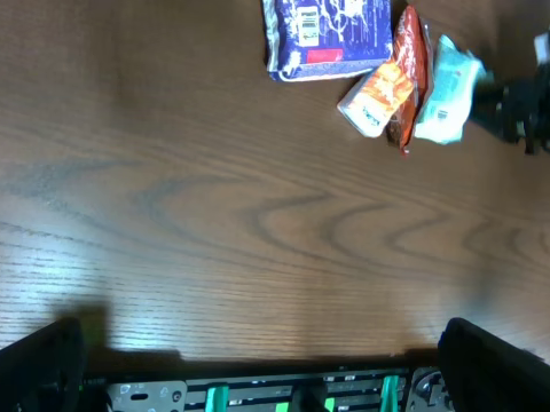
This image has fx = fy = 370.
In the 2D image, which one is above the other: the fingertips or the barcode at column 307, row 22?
the barcode at column 307, row 22
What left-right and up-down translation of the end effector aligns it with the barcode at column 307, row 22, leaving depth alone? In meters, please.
0.044 right; 0.075 up
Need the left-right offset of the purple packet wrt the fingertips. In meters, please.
0.066 right
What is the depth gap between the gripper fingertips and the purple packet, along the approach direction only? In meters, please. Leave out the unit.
0.312
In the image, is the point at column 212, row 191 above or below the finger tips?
above
